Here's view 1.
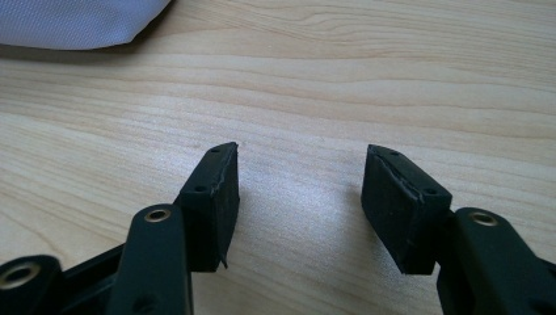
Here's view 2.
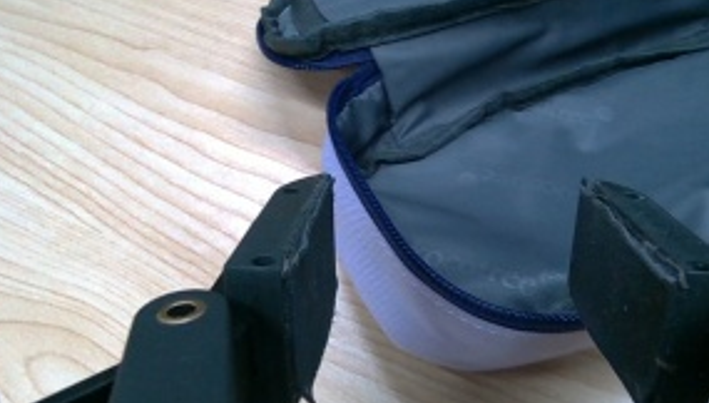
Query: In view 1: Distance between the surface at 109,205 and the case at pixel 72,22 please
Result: Approximately 81 mm
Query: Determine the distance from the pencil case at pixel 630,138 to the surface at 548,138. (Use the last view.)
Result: Approximately 30 mm
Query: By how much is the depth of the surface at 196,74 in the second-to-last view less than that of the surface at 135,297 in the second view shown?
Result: 45 mm
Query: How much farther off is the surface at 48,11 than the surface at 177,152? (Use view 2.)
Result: Approximately 72 mm
